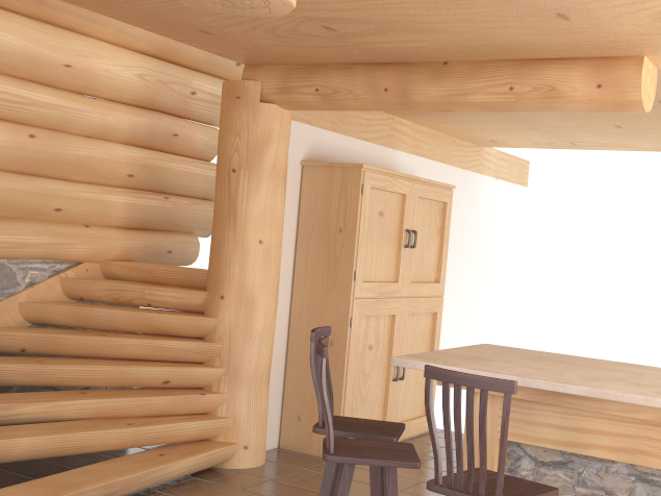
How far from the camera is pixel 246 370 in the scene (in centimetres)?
700

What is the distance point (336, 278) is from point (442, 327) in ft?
10.7

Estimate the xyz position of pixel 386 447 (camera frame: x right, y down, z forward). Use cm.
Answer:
(26, 91, 418)

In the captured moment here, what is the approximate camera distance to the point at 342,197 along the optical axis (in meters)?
7.50

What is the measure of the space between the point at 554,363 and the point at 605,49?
2019 millimetres

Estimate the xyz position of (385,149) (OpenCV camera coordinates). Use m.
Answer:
(0.54, -0.95, 8.96)

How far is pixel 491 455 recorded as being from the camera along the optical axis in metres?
4.14

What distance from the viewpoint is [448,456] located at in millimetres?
3545

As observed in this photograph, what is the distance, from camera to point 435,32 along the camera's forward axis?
5.42m

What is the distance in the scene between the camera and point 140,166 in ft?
25.5

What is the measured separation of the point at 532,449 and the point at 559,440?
0.15m

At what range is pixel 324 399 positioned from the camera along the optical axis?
12.9 feet

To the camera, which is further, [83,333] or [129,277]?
[129,277]

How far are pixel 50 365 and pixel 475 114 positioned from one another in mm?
4349

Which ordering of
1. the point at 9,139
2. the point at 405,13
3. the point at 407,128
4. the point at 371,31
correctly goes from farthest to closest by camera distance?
the point at 407,128 > the point at 9,139 > the point at 371,31 > the point at 405,13

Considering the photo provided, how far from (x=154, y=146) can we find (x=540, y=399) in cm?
498

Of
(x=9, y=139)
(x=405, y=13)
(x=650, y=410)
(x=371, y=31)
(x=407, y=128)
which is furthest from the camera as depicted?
(x=407, y=128)

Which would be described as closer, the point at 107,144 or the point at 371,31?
the point at 371,31

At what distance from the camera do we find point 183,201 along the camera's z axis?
833cm

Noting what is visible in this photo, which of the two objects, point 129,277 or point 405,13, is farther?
point 129,277

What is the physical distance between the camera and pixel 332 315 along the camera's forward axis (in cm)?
751

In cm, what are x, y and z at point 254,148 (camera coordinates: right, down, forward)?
(-57, -75, 698)

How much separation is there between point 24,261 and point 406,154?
4.00m
